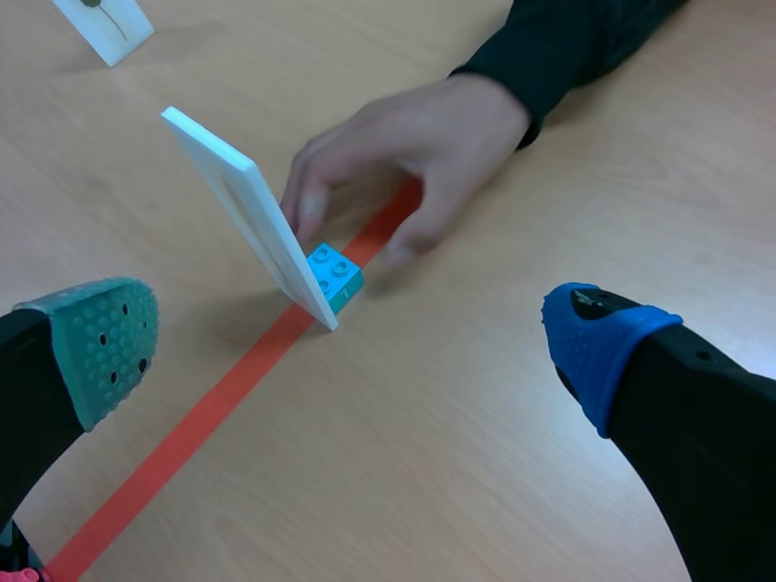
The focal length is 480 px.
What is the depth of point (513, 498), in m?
0.242
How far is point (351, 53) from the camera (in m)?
0.409
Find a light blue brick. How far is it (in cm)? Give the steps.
Location: (341, 279)
Edges: (322, 243), (350, 299)
Apparent size = sqrt((350 - 322)**2 + (299 - 243)**2) = 63 px
Real size ~ 4.0 cm
Distance = focal length * real size / apparent size = 480 * 4.0 / 63 = 30.5 cm
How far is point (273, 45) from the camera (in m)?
0.429
